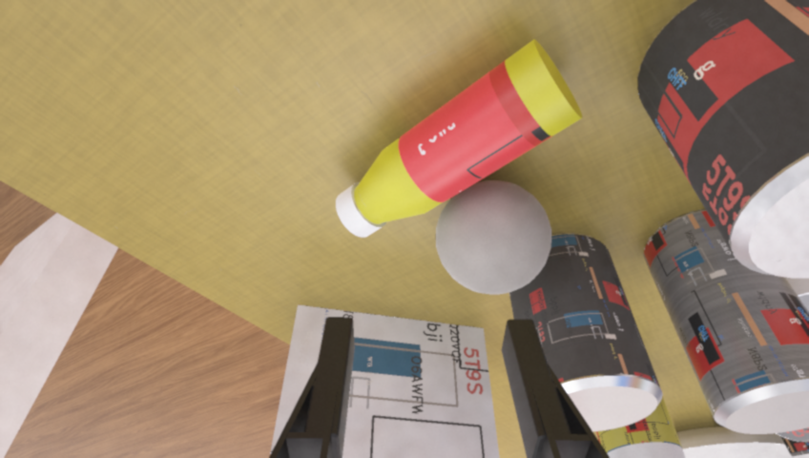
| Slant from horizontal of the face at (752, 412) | 0° |
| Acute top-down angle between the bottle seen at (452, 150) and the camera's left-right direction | 42° |
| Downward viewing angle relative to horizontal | 43° |
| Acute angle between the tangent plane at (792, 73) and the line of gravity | 0° |
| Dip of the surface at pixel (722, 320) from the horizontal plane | 90° |
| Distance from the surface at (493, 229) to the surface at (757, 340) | 5.8 in |
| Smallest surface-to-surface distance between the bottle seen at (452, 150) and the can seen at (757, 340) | 5.2 in |
